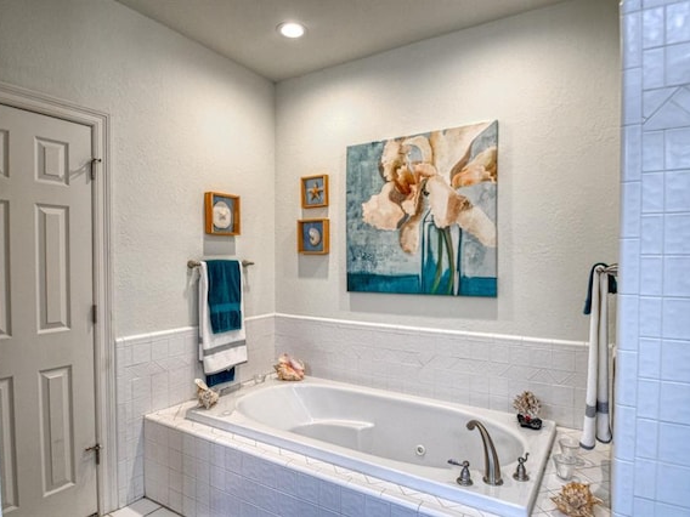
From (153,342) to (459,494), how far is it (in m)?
1.78

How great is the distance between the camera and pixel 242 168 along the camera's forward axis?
3011 millimetres

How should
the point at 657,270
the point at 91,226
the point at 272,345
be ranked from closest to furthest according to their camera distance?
the point at 657,270
the point at 91,226
the point at 272,345

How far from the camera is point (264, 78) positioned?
10.4 feet

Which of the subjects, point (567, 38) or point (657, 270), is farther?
point (567, 38)

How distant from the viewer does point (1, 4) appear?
1857 mm

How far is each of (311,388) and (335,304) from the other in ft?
1.95

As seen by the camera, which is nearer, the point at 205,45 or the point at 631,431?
the point at 631,431

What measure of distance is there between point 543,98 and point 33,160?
254 cm

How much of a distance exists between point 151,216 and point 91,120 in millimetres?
558

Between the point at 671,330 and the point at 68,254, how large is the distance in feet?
7.97

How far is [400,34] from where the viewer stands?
2581mm

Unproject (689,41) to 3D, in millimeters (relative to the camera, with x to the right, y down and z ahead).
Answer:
(912, -574, 1121)

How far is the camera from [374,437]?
2.64m

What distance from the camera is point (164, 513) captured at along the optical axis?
7.37 ft

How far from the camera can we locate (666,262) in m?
1.15

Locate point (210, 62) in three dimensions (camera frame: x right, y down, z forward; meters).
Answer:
(-0.86, -1.26, 2.79)

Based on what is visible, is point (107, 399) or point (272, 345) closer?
point (107, 399)

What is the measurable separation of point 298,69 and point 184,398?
233 centimetres

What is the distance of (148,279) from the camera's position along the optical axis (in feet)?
8.00

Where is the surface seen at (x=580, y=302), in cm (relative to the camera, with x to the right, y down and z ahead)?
(122, 23, 222)

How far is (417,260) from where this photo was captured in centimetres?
267

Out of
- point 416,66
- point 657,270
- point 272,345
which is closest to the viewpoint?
point 657,270
